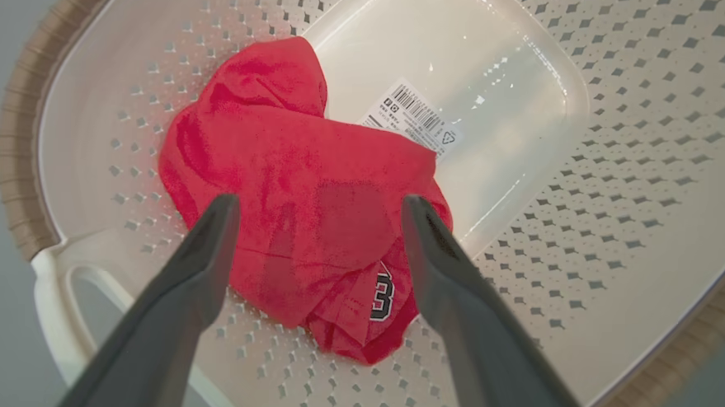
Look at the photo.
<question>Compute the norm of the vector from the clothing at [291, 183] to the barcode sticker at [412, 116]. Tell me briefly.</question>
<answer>I'd say 11.4 cm.</answer>
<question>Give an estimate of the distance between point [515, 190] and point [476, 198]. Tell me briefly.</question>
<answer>That's roughly 2.9 cm.</answer>
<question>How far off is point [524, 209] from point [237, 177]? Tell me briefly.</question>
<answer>Just about 20.2 cm.</answer>
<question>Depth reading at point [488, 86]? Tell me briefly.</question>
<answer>The depth is 30.2 cm.</answer>
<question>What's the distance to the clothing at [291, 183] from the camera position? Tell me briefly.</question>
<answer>It's about 23.0 cm away.</answer>
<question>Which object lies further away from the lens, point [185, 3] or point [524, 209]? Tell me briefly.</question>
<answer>Point [524, 209] is the farther one.</answer>
